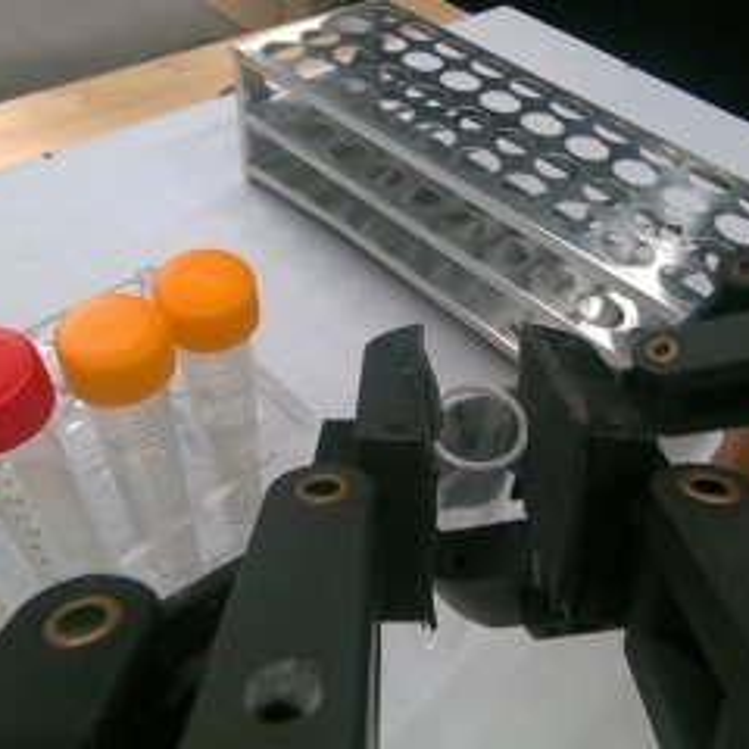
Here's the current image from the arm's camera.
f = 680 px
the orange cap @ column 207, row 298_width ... 19 millimetres
